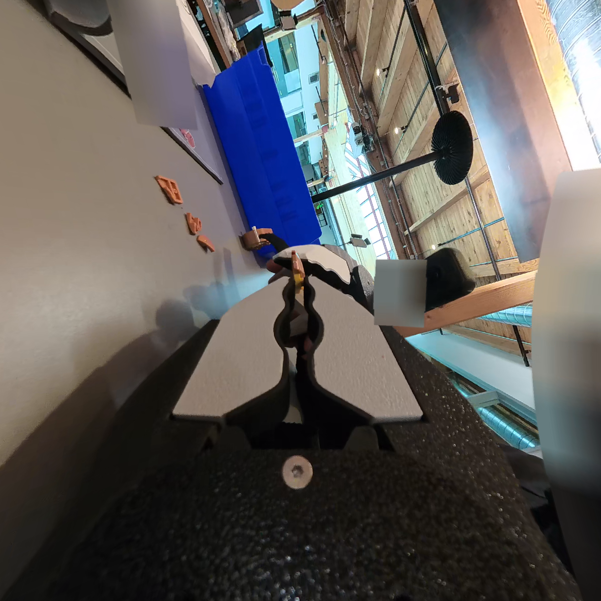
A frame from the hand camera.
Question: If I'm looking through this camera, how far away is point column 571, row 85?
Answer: 168.6cm.

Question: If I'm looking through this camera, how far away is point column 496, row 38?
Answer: 190.6cm.

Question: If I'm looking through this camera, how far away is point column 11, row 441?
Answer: 6.2cm.

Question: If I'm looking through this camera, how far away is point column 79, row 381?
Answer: 8.2cm.

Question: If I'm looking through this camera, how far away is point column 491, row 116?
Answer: 193.0cm.

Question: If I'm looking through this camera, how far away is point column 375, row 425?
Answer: 6.2cm.

